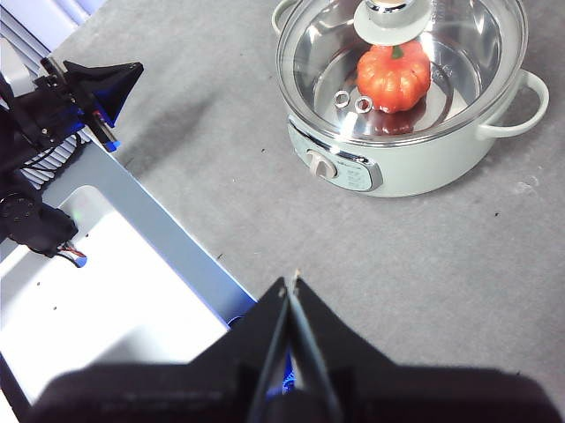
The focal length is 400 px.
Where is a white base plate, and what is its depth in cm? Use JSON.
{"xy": [105, 300], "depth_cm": 52.0}
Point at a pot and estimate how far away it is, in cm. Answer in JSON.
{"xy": [416, 150], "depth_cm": 36.3}
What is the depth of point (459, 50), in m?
0.463
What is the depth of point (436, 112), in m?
0.475
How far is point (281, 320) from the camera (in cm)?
10.2
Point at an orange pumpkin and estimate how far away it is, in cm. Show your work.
Location: (394, 74)
Endpoints: (356, 83), (430, 73)
Size in pixels = sqrt((430 - 356)^2 + (83 - 73)^2) = 75 px
True size: about 7.8 cm
Depth = focal length * true size / size in pixels = 400 * 7.8 / 75 = 41.6 cm
